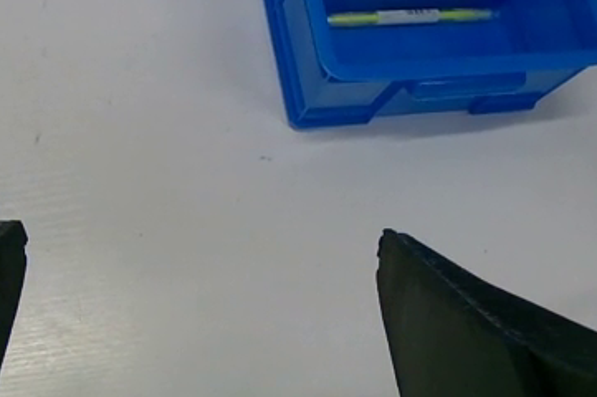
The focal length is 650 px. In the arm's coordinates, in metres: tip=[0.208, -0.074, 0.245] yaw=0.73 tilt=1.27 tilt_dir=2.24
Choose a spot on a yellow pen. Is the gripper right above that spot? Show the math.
Yellow pen: pixel (409, 17)
Spot straight below the gripper: (135, 352)
Gap right in the image ≈ 0.177 m
Gap up in the image ≈ 0.229 m
Image right, in the arm's axes = (cos(yaw), sin(yaw)) = (cos(0.73), sin(0.73)) = (0.745, 0.667)
Image up, in the arm's axes = (-sin(yaw), cos(yaw)) = (-0.667, 0.745)
Move = gap right × image right + gap up × image up = 0.177 × (0.745, 0.667) + 0.229 × (-0.667, 0.745) = (-0.021, 0.289) m
Target = tip + move = (0.208, -0.074) + (-0.021, 0.289) = (0.187, 0.215) m
Distance to move = √((-0.021)² + 0.289²) = 0.290 m
Lined up (within 0.02 m)? 0.290 ≥ 0.02, so no
